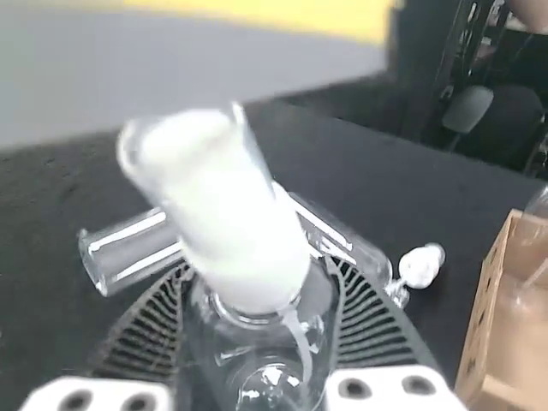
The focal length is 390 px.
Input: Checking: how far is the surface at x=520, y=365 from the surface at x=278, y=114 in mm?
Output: around 313 millimetres
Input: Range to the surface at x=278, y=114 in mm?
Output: around 432 millimetres
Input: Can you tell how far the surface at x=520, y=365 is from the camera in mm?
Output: around 221 millimetres
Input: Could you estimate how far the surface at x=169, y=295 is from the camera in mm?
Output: around 105 millimetres
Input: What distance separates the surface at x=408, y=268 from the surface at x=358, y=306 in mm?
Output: around 169 millimetres
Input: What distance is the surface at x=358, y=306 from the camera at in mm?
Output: around 101 millimetres
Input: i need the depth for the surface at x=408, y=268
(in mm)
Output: around 255 millimetres
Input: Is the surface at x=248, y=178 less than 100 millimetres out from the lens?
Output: yep
